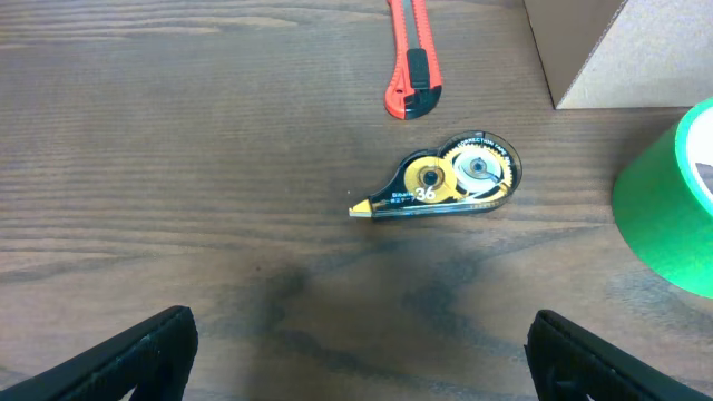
(1) To bring the green tape roll at (x=662, y=193) and the gripper together by moving only the green tape roll at (x=662, y=193), which way should it go in the camera view: right or left?
Solution: Left.
(2) Turned a quarter turn clockwise, would the red utility knife at (x=414, y=87) sit above the green tape roll at (x=662, y=193) in the picture?
Solution: Yes.
(3) If fog creeps into the image from the top edge, which of the green tape roll at (x=662, y=193) or the red utility knife at (x=414, y=87) is swallowed first?
Solution: The red utility knife.
